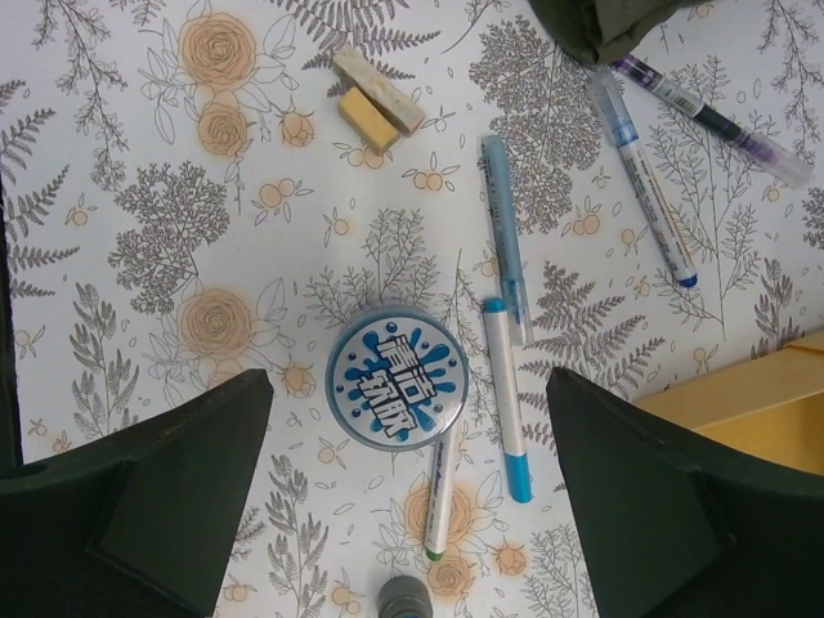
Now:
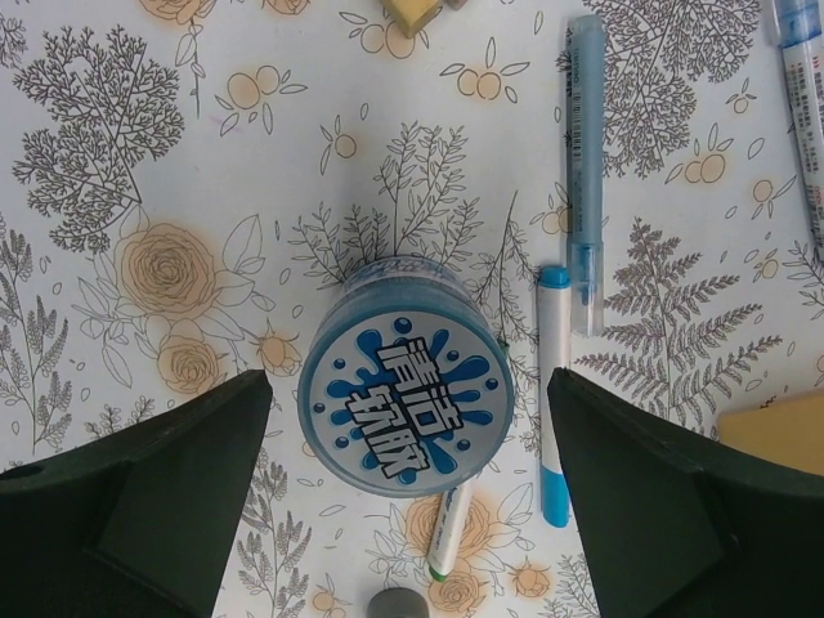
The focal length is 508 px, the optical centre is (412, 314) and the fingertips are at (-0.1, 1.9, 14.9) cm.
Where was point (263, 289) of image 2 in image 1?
[286, 331]
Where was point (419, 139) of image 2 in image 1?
[391, 219]
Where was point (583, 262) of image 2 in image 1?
[512, 292]
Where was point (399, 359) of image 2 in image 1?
[391, 350]
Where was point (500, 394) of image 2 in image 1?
[458, 370]
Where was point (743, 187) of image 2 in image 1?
[614, 235]
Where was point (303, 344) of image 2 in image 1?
[317, 370]
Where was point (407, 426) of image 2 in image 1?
[399, 398]
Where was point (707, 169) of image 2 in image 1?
[588, 225]
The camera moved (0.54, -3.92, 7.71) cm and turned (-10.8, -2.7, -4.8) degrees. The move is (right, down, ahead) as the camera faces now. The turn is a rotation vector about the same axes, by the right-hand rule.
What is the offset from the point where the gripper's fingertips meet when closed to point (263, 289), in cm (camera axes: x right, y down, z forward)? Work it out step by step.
Same point in image 1: (286, 331)
Lens distortion: small
With the camera's turn undone = (286, 331) rotated by (10.8, 2.7, 4.8) degrees = (313, 225)
Parallax in y = 225 - 289 = -64 px
Pixels from centre = 225 - 314 = -89 px
Depth = (focal length * move down - pixels from centre * move ahead) / parallax = (508 * (-3.92) - (-89) * 7.71) / (-64) = (-1991.36 - (-686.19)) / (-64) = -1305.17 / (-64) = 20.4 cm
Right of the camera = (x - centre x) * depth / focal length = (263 - 412) * 20.4 / 508 = -6.0 cm
Down from the camera = (y - centre y) * depth / focal length = (289 - 314) * 20.4 / 508 = -1.0 cm
From the fingertips = (right, down, depth) - fingertips = (-6.0, -1.0, 20.4) - (-0.1, 1.9, 14.9) = (-5.9, -2.9, 5.5) cm
Between the fingers? no
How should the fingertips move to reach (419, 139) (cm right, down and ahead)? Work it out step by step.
Same point in image 1: (391, 219)
Lens distortion: small
With the camera's turn undone = (391, 219) rotated by (10.8, 2.7, 4.8) degrees = (427, 115)
Parallax in y = 115 - 139 = -24 px
Pixels from centre = 115 - 314 = -199 px
Depth = (focal length * move down - pixels from centre * move ahead) / parallax = (508 * (-3.92) - (-199) * 7.71) / (-24) = (-1991.36 - (-1534.29)) / (-24) = -457.07 / (-24) = 19.0 cm
Right of the camera = (x - centre x) * depth / focal length = (419 - 412) * 19.0 / 508 = 0.3 cm
Down from the camera = (y - centre y) * depth / focal length = (139 - 314) * 19.0 / 508 = -6.5 cm
From the fingertips = (right, down, depth) - fingertips = (0.3, -6.5, 19.0) - (-0.1, 1.9, 14.9) = (0.4, -8.4, 4.1) cm
Between the fingers? no
